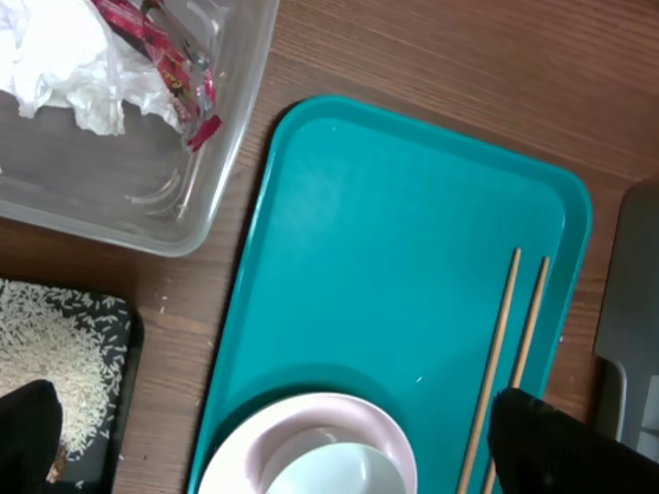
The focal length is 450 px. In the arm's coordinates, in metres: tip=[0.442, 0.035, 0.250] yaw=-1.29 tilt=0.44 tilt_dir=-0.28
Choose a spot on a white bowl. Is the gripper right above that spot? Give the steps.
White bowl: at (341, 468)
Where the gripper would land: (193, 260)
Error right in the image ≈ 0.124 m
Error up in the image ≈ -0.183 m
Image right, in the arm's axes = (cos(yaw), sin(yaw)) = (cos(-1.29), sin(-1.29)) = (0.277, -0.961)
Image up, in the arm's axes = (-sin(yaw), cos(yaw)) = (0.961, 0.277)
Move = error right × image right + error up × image up = 0.124 × (0.277, -0.961) + (-0.183) × (0.961, 0.277) = (-0.142, -0.170) m
Goal = tip + move = (0.442, 0.035) + (-0.142, -0.170) = (0.300, -0.135) m
Distance to move = √((-0.142)² + (-0.170)²) = 0.222 m
Lined up (within 0.02 m)? 0.222 ≥ 0.02, so no
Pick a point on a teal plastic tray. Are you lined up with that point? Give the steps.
Teal plastic tray: at (396, 212)
Where the gripper would land: (193, 260)
Error right in the image ≈ 0.166 m
Error up in the image ≈ 0.038 m
Image right, in the arm's axes = (cos(yaw), sin(yaw)) = (cos(-1.29), sin(-1.29)) = (0.277, -0.961)
Image up, in the arm's axes = (-sin(yaw), cos(yaw)) = (0.961, 0.277)
Move = error right × image right + error up × image up = 0.166 × (0.277, -0.961) + 0.038 × (0.961, 0.277) = (0.083, -0.149) m
Goal = tip + move = (0.442, 0.035) + (0.083, -0.149) = (0.525, -0.114) m
Distance to move = √(0.083² + (-0.149)²) = 0.171 m
Lined up (within 0.02 m)? 0.171 ≥ 0.02, so no
